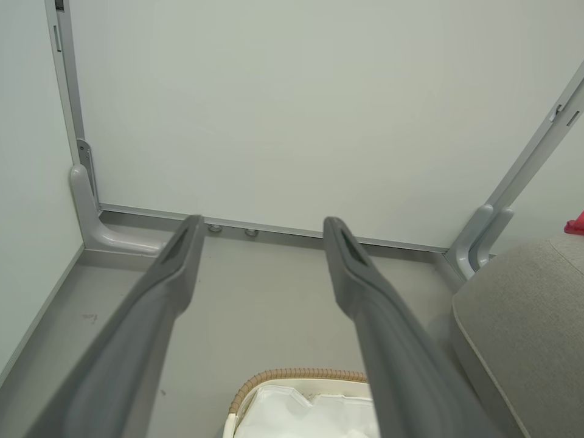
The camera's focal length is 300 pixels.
Does point (64, 160) appear deeper in the image than point (557, 185)?
nope
distance camera point (232, 286)
In metres, please. No need to be exact. Use a full sentence.
Along the camera's viewing axis, point (232, 286) is 0.69 m out.
Which object lies further away from the lens, point (255, 26) or point (289, 217)? Use a full sentence.
Between point (289, 217) and point (255, 26), the one that lies farther from the camera is point (289, 217).
Tell me if point (157, 181) is nearer to the camera than 0.9 m.
yep
